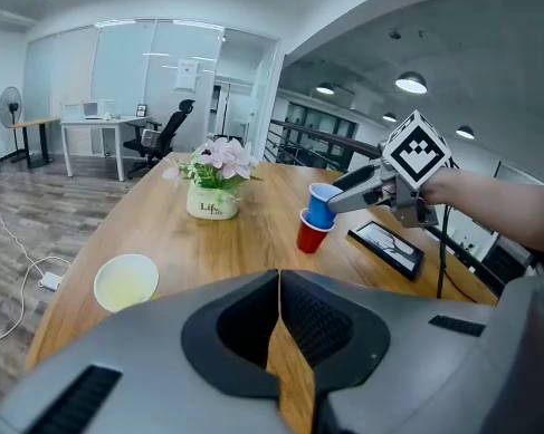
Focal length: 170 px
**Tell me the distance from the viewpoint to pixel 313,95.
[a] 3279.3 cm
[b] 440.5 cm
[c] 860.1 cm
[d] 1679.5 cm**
b

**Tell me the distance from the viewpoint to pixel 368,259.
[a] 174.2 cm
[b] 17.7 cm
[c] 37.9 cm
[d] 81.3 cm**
c

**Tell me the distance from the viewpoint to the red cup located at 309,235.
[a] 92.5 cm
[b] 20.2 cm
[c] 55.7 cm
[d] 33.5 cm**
d

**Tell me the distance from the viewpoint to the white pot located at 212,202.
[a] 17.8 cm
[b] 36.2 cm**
b

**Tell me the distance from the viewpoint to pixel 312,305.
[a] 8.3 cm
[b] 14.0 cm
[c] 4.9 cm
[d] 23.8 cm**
a

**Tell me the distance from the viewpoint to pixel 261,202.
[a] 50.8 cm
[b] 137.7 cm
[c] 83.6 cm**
a

